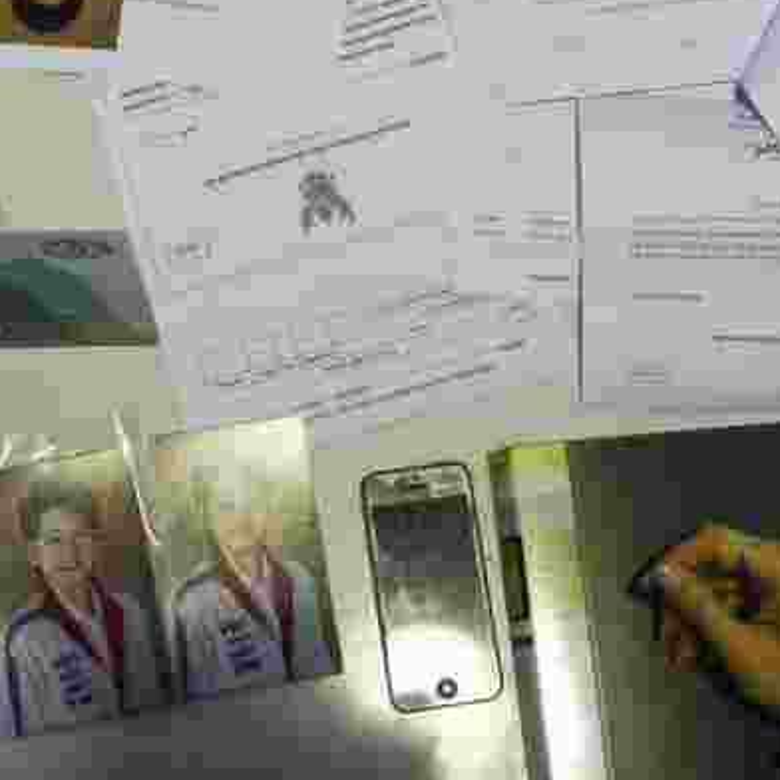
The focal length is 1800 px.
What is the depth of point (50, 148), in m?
0.92
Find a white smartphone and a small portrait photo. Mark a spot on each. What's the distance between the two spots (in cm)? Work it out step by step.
White smartphone: at (430, 587), depth ≈ 89.2 cm
Small portrait photo: at (243, 560), depth ≈ 88.8 cm
Gap in the image plane ≈ 9.4 cm
Depth gap = 89.2 - 88.8 = 0.4 cm
Distance = sqrt(gap in the image plane^2 + depth gap^2) = sqrt(9.4^2 + 0.4^2) = 9.4 cm
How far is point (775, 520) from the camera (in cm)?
87.6
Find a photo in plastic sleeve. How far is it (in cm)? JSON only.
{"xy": [70, 593], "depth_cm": 88.2}
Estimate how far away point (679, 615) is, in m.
0.86
